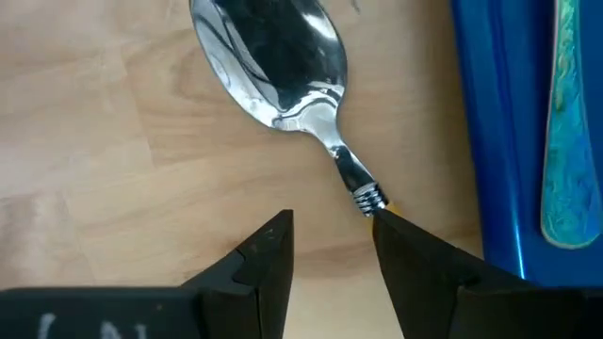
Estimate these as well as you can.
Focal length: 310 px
<question>Horizontally in the frame, is the hand to the right or left of the silver-bowled spoon at [282, 65]? Answer in JSON.</question>
<answer>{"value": "right"}</answer>
<question>To get the silver-bowled spoon at [282, 65] onto the thin light-blue plastic fork at [562, 122], is the required image direction down or up? Answer in JSON.</question>
<answer>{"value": "down"}</answer>
<question>Imagine someone sliding the silver-bowled spoon at [282, 65] over to the thin light-blue plastic fork at [562, 122]. Right or left, in the image? Answer in JSON.</question>
<answer>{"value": "right"}</answer>
